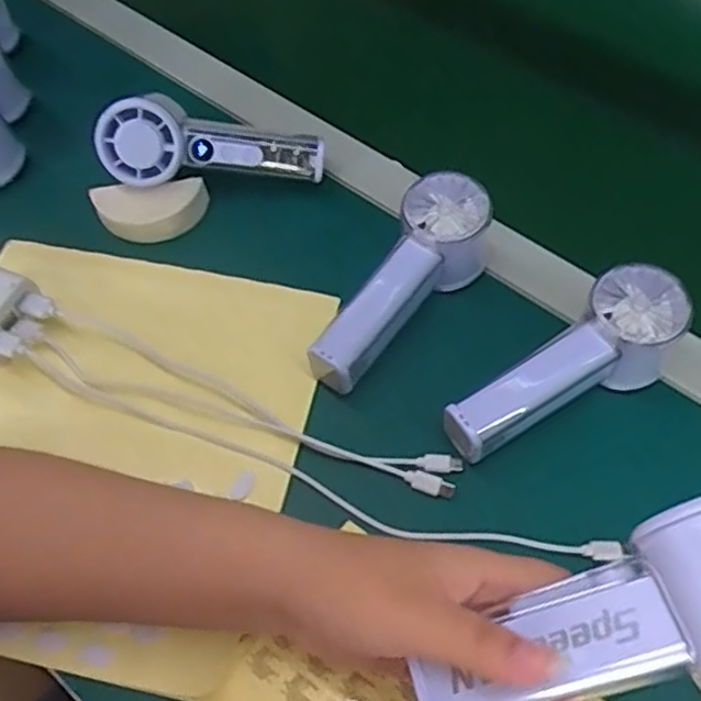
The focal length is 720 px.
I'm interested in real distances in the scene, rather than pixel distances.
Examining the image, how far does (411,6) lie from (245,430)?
2.709 ft

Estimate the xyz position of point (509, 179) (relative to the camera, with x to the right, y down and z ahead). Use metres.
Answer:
(0.310, -0.334, 1.415)

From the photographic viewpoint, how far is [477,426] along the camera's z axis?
1.303 feet

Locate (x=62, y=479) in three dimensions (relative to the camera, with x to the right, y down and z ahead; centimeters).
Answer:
(-13.9, 6.2, 34.9)

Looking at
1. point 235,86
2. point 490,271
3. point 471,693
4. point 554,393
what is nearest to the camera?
point 471,693

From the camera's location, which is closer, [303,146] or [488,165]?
[303,146]

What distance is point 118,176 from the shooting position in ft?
1.644

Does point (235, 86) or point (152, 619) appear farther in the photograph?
point (235, 86)

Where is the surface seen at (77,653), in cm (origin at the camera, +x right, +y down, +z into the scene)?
(-13.7, 15.2, 36.4)

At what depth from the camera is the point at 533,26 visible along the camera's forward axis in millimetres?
1099

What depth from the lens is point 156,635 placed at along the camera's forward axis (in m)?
0.364

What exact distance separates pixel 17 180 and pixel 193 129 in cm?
14.1

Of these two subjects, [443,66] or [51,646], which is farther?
[443,66]

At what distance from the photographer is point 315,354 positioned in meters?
0.417

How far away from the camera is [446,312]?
493mm

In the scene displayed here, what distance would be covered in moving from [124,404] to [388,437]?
181 mm

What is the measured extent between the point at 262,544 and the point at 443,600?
0.081m

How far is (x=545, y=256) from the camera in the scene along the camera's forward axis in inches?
20.39

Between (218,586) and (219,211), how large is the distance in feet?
0.971

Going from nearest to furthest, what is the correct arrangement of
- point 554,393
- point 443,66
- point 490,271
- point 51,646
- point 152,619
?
point 152,619 < point 51,646 < point 554,393 < point 490,271 < point 443,66

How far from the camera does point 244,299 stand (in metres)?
0.471

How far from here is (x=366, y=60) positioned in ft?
3.701

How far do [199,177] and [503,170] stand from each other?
1011 millimetres
